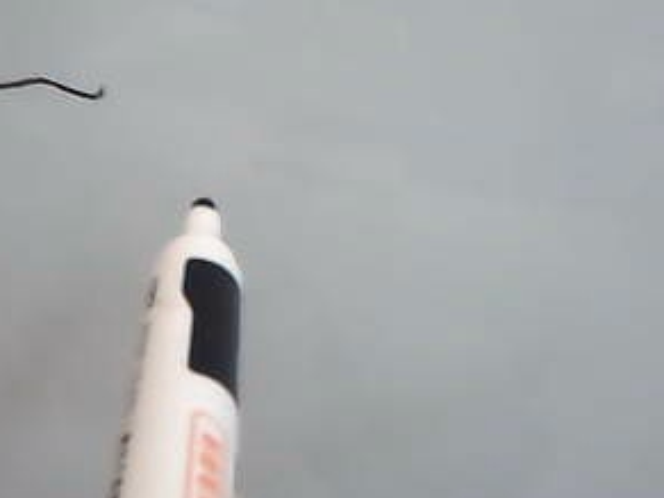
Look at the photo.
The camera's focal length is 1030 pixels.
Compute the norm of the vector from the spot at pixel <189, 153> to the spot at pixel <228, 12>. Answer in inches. 2.2 inches.
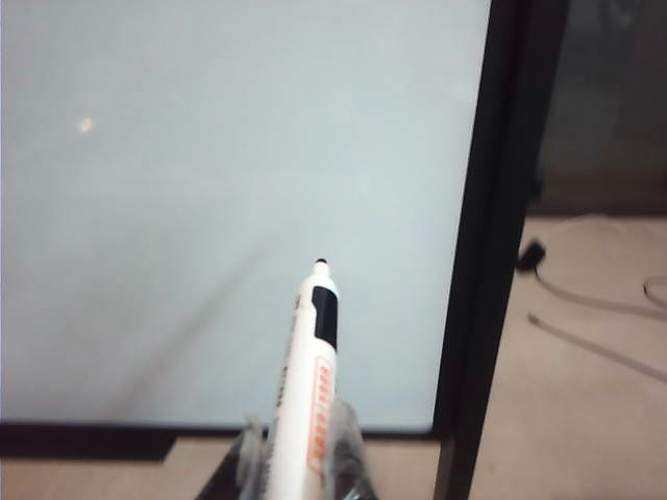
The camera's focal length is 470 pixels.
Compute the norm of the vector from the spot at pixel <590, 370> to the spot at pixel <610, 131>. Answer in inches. 48.9 inches.
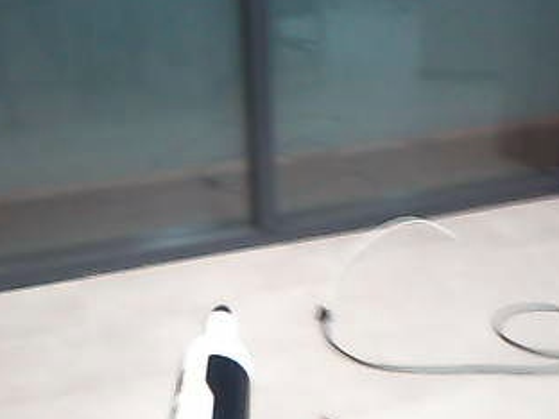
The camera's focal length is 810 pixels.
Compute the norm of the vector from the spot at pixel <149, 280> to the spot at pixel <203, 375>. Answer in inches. 82.3 inches.
